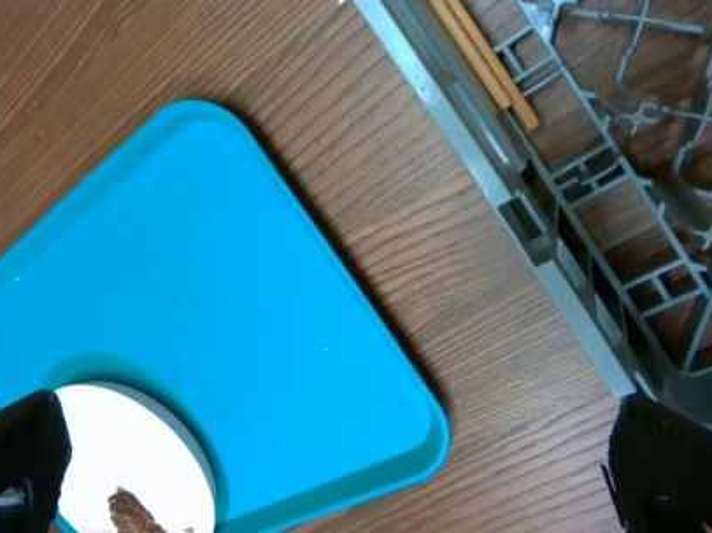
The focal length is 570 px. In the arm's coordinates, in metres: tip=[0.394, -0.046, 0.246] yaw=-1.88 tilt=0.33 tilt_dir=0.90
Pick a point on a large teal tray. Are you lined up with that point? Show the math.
Large teal tray: at (172, 290)
Going straight down, the gripper lands at: (477, 146)
Offset right in the image ≈ -0.214 m
Offset up in the image ≈ -0.123 m
Image right, in the arm's axes = (cos(yaw), sin(yaw)) = (cos(-1.88), sin(-1.88)) = (-0.304, -0.953)
Image up, in the arm's axes = (-sin(yaw), cos(yaw)) = (0.953, -0.304)
Move = offset right × image right + offset up × image up = -0.214 × (-0.304, -0.953) + (-0.123) × (0.953, -0.304) = (-0.052, 0.241) m
New position = tip + move = (0.394, -0.046) + (-0.052, 0.241) = (0.342, 0.195) m
Distance to move = √((-0.052)² + 0.241²) = 0.247 m
Lined up (within 0.02 m)? 0.247 ≥ 0.02, so no
